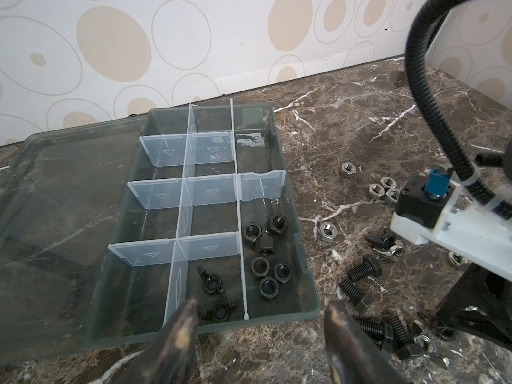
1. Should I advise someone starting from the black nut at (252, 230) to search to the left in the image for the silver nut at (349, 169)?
no
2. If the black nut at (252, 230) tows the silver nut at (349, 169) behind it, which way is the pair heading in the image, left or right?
left
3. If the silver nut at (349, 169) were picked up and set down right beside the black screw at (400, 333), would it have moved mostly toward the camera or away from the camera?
toward the camera
